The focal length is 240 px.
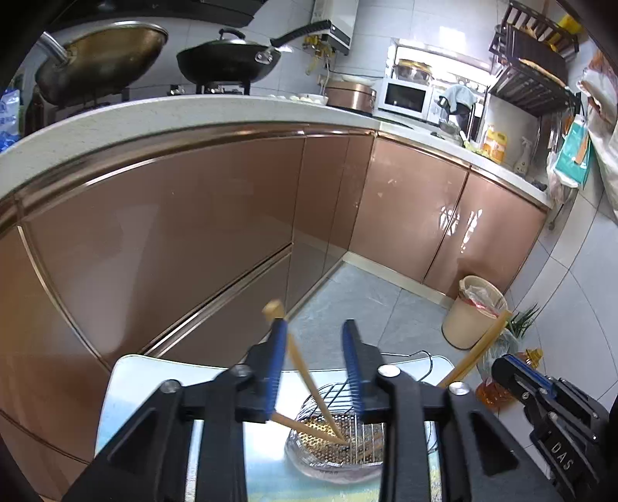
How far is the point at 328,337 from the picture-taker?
3.143ft

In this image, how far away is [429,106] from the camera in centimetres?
109.7

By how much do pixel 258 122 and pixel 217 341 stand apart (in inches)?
19.49

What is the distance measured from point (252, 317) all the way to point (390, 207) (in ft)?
2.661

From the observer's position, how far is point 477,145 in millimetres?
1095

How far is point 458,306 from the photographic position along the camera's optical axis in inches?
36.31

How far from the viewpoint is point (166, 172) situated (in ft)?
0.856

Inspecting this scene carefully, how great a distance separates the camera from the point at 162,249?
309 mm

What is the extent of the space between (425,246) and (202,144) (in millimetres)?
1067

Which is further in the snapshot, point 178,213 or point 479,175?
point 479,175

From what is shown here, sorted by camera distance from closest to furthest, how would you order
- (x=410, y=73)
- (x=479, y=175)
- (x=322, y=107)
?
(x=322, y=107) < (x=479, y=175) < (x=410, y=73)

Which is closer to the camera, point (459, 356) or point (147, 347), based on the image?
point (147, 347)

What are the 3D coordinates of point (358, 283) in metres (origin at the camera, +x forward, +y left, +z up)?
(1.256, -0.238, -0.108)

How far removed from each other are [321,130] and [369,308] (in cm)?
83.8

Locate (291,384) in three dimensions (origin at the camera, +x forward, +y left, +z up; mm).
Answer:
(318, 32, -178)

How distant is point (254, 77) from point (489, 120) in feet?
4.618

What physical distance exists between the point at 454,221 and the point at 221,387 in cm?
113.1

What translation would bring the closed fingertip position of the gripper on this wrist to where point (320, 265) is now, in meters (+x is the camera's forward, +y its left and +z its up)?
(0.894, -0.031, 0.022)

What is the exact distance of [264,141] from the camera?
1.327 ft

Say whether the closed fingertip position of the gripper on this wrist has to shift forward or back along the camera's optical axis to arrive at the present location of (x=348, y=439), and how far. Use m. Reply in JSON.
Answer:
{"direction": "forward", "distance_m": 0.108}

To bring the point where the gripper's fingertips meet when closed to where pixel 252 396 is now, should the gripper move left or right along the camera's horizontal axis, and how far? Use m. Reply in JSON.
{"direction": "left", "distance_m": 0.020}

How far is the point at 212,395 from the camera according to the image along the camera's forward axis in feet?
0.211

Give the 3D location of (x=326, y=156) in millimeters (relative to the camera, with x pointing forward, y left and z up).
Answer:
(653, -39, 312)

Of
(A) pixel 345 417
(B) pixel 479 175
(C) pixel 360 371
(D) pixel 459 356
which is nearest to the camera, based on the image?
(C) pixel 360 371

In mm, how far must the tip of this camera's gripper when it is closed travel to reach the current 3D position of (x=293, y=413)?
230

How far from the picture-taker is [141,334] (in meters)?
0.318

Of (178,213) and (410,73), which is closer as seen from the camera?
(178,213)
